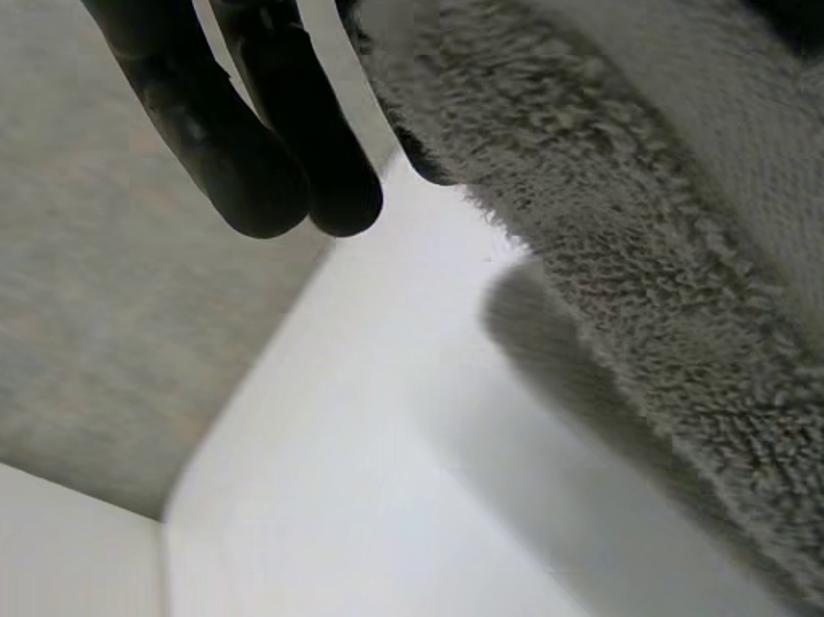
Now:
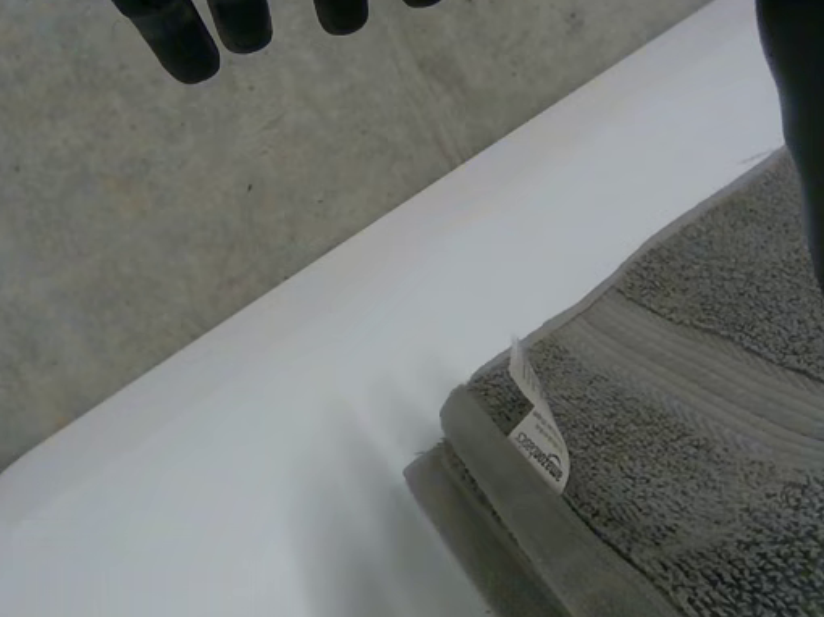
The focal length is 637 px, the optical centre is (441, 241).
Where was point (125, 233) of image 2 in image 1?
[182, 236]
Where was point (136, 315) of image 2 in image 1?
[227, 309]
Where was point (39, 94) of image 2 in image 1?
[40, 131]
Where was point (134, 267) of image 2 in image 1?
[206, 265]
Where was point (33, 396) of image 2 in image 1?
[167, 418]
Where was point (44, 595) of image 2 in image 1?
[293, 582]
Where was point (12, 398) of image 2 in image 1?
[150, 427]
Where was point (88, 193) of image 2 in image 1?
[130, 211]
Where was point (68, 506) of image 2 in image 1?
[262, 500]
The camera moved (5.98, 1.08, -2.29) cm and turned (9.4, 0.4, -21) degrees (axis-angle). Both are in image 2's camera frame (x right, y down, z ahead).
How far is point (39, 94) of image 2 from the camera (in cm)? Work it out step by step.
Match in image 1: (40, 131)
Lens distortion: small
With the camera's turn undone = (40, 131) rotated by (-9.4, -0.4, 21) degrees = (93, 101)
Parallax in x = 93 - 39 = 54 px
Pixels from centre = 93 - 441 = -348 px
Depth = (focal length * move right - pixels from centre * move ahead) / parallax = (637 * 5.98 - (-348) * (-2.29)) / 54 = (3809.26 - 796.92) / 54 = 3012.34 / 54 = 55.8 cm
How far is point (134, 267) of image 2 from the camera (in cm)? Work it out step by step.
Match in image 1: (206, 265)
Lens distortion: small
With the camera's turn undone = (206, 265) rotated by (-9.4, -0.4, 21) degrees = (187, 280)
Parallax in x = 187 - 134 = 53 px
Pixels from centre = 187 - 441 = -254 px
Depth = (focal length * move right - pixels from centre * move ahead) / parallax = (637 * 5.98 - (-254) * (-2.29)) / 53 = (3809.26 - 581.66) / 53 = 3227.6 / 53 = 60.9 cm
